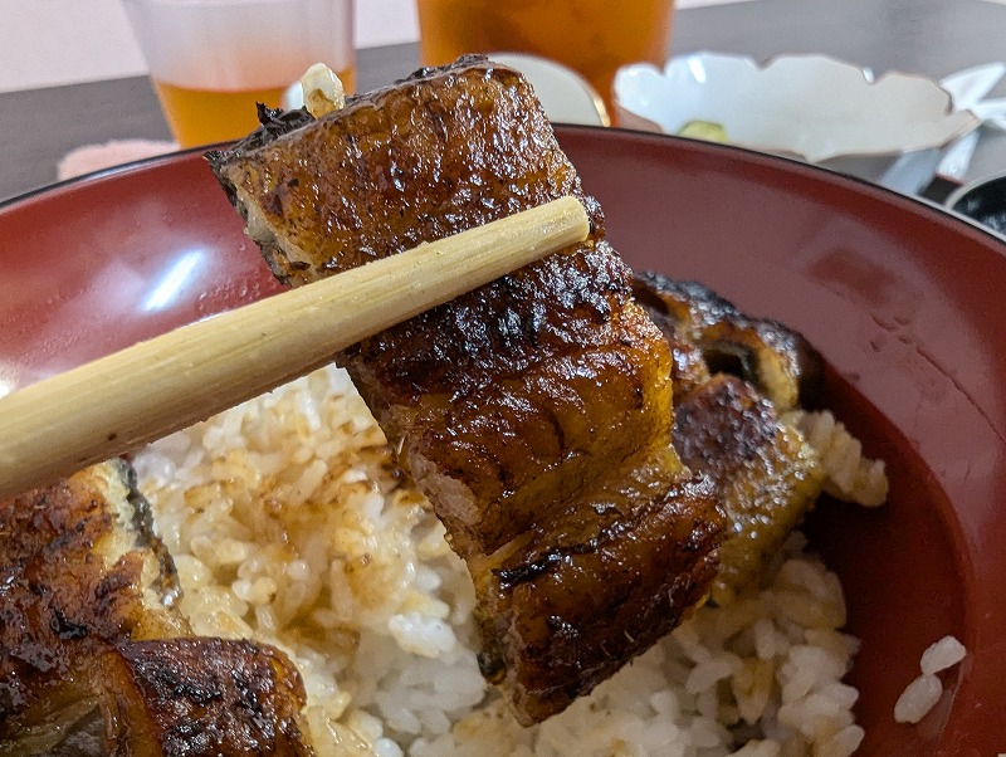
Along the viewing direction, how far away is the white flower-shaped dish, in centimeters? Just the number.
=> 35.4
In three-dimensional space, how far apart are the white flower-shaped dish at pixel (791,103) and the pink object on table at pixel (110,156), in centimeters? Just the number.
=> 20.2
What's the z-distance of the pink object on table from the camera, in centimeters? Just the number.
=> 35.4
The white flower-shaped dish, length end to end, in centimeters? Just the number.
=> 10.6
